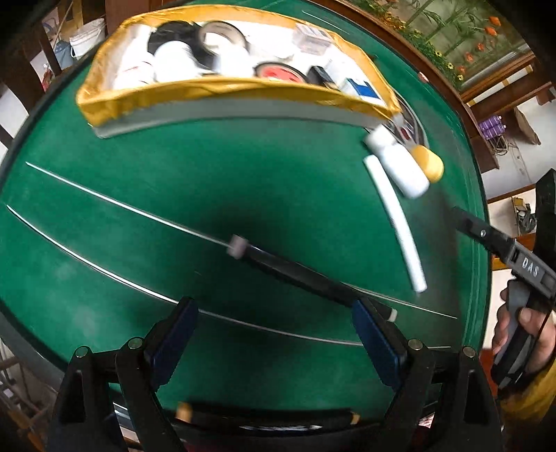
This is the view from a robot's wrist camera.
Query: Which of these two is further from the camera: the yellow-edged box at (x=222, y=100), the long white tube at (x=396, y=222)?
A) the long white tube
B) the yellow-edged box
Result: A)
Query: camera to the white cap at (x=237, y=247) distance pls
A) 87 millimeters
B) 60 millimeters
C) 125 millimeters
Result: C)
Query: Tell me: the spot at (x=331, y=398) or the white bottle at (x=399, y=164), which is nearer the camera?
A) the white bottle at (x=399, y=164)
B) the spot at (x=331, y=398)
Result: B)
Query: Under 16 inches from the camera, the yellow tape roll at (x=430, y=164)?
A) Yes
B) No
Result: A)
